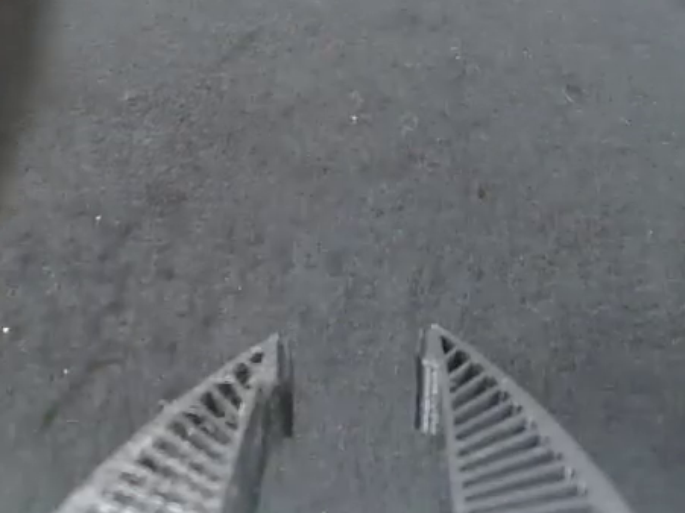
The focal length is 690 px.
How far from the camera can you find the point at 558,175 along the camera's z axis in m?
0.214

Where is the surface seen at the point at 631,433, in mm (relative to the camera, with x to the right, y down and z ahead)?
(75, 46, 178)

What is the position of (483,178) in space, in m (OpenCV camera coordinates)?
(0.044, -0.025, 0.216)

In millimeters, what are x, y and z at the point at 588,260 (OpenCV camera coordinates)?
(72, 1, 200)

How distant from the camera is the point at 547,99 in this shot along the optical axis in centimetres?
22.7

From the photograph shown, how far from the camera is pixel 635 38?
0.235 meters

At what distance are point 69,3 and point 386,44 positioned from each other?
12.6 centimetres

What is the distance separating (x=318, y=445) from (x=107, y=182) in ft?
0.373

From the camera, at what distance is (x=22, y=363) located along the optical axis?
8.03 inches

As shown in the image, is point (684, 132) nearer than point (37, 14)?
Yes

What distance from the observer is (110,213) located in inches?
8.84

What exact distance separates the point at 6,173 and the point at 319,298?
0.119 metres

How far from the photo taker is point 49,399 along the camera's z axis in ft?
0.649

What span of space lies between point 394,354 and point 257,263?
0.051m

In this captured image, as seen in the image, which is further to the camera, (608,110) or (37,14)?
(37,14)

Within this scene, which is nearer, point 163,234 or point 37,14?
point 163,234

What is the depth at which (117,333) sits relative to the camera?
0.673ft

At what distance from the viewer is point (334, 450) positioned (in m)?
0.183

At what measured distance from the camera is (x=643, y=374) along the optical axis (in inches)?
7.25

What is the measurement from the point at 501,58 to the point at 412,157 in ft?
0.164

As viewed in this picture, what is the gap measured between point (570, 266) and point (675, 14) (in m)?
0.105
